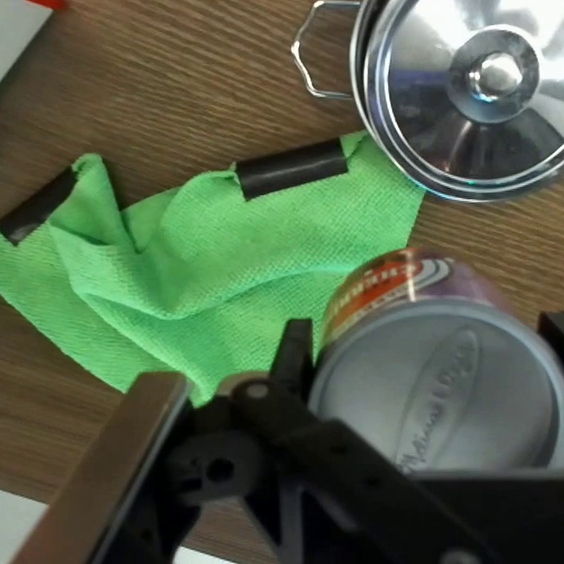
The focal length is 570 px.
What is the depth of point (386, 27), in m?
0.225
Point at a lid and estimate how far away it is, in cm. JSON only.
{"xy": [497, 73], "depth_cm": 22.9}
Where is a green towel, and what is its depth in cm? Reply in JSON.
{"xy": [162, 287], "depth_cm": 27.1}
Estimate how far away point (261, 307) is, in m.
0.282
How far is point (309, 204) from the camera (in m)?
0.266
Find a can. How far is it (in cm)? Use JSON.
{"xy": [441, 378], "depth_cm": 14.0}
